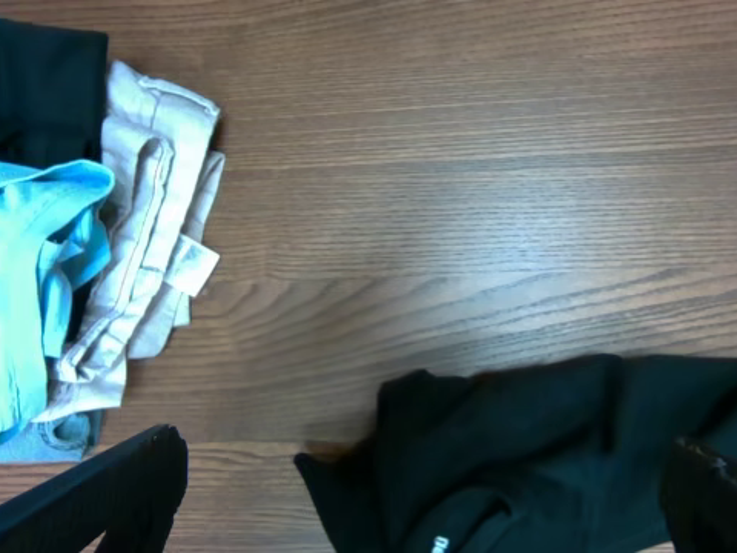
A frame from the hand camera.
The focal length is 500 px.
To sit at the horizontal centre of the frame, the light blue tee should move right.
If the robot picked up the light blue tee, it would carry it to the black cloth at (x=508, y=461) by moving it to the right in the frame.
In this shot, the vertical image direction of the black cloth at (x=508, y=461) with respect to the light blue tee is down.
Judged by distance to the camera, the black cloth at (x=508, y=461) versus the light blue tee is farther.
